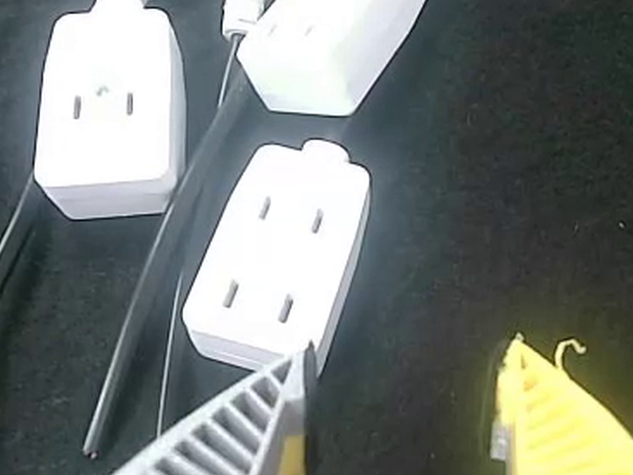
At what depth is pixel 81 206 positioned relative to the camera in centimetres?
18.6

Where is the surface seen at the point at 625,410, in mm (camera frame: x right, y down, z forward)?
(69, 39, 170)

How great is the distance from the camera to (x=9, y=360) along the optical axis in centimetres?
18.1

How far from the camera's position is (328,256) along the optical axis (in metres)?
0.16

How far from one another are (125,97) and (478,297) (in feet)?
0.31

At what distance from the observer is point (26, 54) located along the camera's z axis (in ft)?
0.72

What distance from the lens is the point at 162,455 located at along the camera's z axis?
0.333 ft

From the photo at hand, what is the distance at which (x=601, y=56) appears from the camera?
21.8cm

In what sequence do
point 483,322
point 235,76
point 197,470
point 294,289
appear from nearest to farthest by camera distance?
point 197,470 → point 294,289 → point 483,322 → point 235,76

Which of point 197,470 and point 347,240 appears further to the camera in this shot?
point 347,240

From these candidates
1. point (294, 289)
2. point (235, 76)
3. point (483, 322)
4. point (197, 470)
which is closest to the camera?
point (197, 470)

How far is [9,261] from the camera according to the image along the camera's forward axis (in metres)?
0.19

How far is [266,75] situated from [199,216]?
38 mm

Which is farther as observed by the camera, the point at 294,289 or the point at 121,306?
the point at 121,306

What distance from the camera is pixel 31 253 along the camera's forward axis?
19.3cm

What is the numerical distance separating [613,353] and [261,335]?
0.270 feet

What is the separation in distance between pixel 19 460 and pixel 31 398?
1.3 centimetres

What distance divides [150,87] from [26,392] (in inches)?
2.90

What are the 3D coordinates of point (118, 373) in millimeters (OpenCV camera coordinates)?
(-43, 30, 174)

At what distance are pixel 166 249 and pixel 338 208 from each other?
4.4 cm

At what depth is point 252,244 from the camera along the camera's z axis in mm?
167

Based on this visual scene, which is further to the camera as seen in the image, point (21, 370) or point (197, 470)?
point (21, 370)

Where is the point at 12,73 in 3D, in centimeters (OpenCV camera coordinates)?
(-8.0, -4.3, 21.8)
